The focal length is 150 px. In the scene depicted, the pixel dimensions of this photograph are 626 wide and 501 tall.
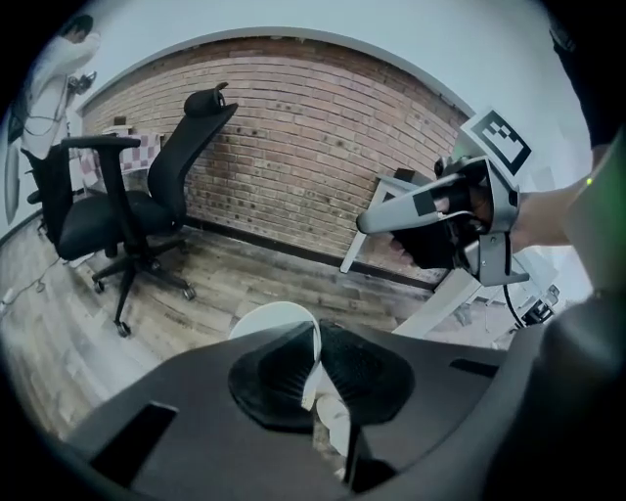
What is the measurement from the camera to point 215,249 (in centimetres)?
95.0

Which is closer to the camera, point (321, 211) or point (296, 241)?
point (321, 211)

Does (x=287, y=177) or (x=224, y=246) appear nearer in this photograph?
(x=287, y=177)

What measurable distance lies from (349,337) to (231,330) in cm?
71.4

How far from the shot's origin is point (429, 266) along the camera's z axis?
0.141 meters

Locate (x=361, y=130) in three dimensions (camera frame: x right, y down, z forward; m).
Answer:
(0.263, -0.667, 0.692)

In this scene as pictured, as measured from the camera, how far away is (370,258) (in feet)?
3.773

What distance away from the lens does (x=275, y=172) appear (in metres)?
0.845

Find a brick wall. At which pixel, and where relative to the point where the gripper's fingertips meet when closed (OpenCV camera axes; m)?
[293,148], offset (-0.132, -0.636, 0.656)

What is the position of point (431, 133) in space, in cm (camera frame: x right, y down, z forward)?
(72.9, -71.4, 63.8)

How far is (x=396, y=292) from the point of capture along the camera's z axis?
44.78 inches

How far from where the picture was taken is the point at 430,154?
70.7cm

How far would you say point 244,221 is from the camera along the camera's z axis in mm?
1030

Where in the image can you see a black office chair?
[137,205]

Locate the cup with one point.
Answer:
[273, 317]

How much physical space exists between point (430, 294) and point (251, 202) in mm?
1829

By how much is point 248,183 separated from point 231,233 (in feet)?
1.413

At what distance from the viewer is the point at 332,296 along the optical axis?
3.046 ft

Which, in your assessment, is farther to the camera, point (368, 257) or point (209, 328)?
point (368, 257)

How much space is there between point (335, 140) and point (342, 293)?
960mm
